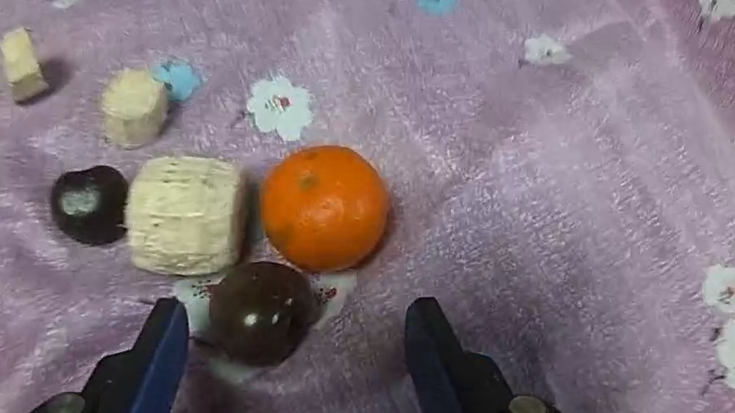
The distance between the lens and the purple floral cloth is 5 in.
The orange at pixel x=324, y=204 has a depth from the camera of 5 in.
